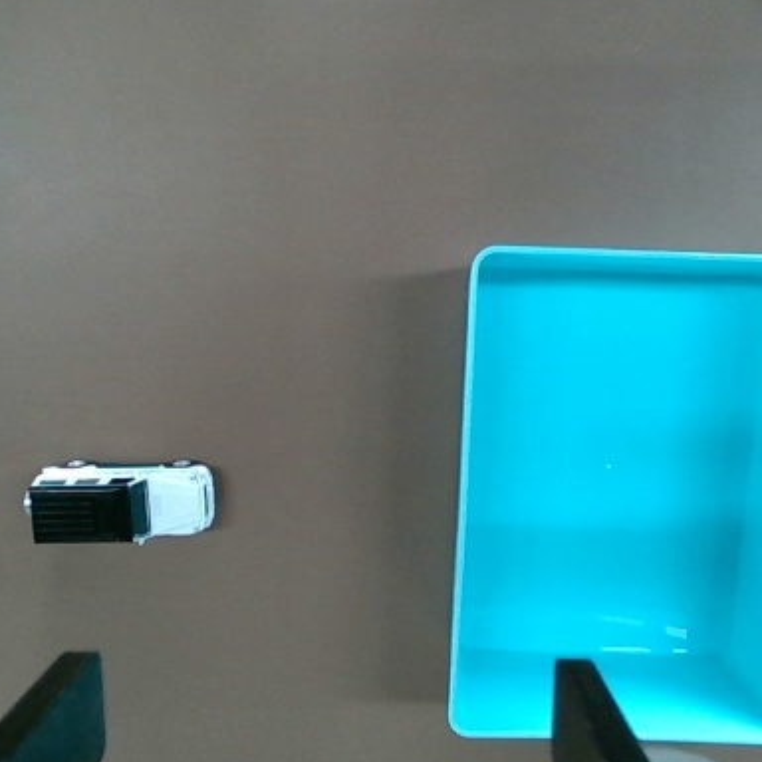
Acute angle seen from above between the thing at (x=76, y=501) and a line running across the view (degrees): 0
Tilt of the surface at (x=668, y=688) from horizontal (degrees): 89
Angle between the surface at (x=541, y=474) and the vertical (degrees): 90
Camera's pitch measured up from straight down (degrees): 8
